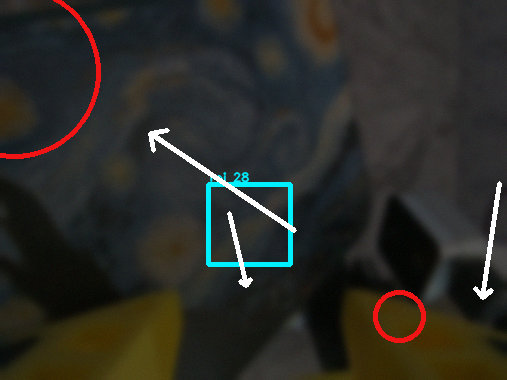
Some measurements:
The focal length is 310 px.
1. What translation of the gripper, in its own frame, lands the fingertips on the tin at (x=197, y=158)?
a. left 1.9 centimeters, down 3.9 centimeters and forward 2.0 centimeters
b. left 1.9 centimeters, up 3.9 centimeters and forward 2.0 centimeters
b
